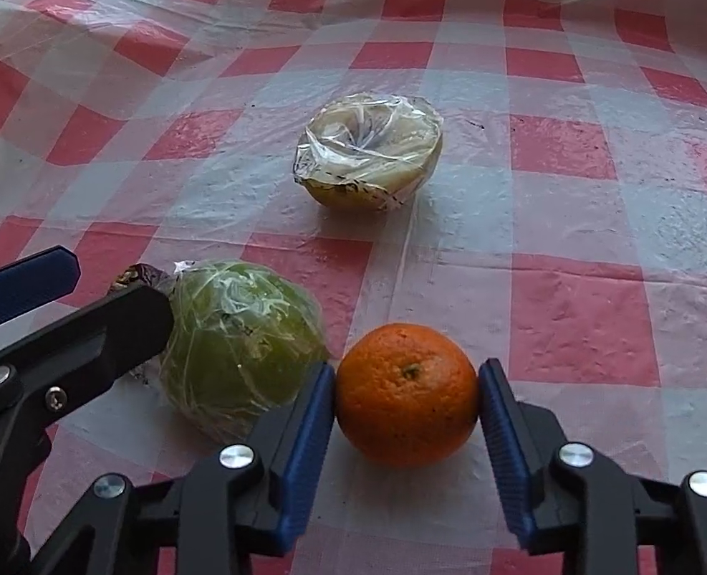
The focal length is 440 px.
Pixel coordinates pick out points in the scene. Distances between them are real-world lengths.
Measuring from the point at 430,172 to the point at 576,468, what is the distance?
0.132 metres

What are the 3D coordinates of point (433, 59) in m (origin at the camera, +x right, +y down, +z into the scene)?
(0.054, -0.165, 0.287)

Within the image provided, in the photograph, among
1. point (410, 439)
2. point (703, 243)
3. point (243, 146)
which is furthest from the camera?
point (243, 146)

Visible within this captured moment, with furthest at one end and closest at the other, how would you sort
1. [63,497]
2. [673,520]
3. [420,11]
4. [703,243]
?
[420,11], [703,243], [63,497], [673,520]

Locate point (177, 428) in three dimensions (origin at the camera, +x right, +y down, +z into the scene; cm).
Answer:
(-6.4, 5.1, 14.5)

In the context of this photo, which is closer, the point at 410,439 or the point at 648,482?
the point at 648,482

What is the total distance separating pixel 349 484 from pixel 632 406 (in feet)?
0.313

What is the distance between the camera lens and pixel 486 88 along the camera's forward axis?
25.3cm

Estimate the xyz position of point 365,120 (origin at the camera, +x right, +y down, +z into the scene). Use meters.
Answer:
(0.004, -0.072, 0.182)

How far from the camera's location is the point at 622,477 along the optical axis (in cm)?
6.4

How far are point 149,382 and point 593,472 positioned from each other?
0.153 meters

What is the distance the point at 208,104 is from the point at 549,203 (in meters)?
0.242

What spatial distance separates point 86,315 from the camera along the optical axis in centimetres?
8.6

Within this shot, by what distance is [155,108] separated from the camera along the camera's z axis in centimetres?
30.6

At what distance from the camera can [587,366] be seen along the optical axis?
134mm

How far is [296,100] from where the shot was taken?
0.888ft

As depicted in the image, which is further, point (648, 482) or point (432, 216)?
point (432, 216)

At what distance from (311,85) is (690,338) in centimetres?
27.1

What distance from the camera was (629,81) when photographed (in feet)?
0.818

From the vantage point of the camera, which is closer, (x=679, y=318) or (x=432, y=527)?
(x=432, y=527)

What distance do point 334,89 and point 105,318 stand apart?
234mm

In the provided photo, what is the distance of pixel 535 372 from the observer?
0.137 m

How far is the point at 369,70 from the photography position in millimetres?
286
